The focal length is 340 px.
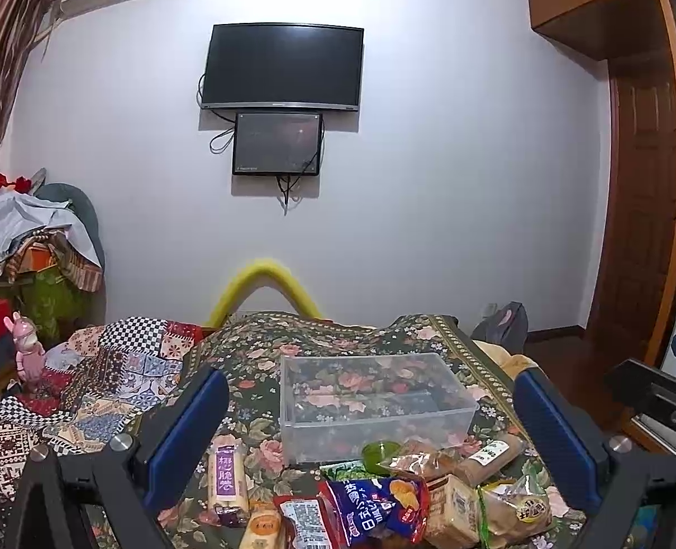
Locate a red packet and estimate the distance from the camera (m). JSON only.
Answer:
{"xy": [310, 536], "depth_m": 0.243}

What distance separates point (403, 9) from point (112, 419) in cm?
204.4

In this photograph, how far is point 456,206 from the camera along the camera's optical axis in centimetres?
169.0

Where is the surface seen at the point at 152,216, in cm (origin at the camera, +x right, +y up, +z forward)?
(-90.9, 27.4, 148.7)

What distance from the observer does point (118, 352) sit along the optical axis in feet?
2.92

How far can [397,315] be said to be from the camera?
180.3 centimetres

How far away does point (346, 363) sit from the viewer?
0.52 metres

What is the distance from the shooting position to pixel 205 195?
1.51 metres

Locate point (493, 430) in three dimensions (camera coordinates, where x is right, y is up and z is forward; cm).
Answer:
(22.8, -23.7, 43.9)

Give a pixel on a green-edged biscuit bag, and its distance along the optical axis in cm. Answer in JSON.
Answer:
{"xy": [519, 511], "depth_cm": 22.4}

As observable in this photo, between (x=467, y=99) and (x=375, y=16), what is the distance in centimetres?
65.5

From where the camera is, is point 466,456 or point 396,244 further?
point 396,244

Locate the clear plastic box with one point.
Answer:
(371, 402)

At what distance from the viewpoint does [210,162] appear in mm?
1473

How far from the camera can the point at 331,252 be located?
166.4 cm

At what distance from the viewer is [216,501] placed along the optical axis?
0.30 meters

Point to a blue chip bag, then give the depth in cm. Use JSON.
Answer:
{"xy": [380, 506], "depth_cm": 24.3}

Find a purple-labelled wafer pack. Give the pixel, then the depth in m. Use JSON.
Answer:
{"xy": [227, 475], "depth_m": 0.336}

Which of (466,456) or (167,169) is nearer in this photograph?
(466,456)

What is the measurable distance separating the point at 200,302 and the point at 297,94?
1.09m

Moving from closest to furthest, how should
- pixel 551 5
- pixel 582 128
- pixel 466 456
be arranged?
pixel 466 456
pixel 551 5
pixel 582 128

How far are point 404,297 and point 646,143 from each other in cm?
181.1
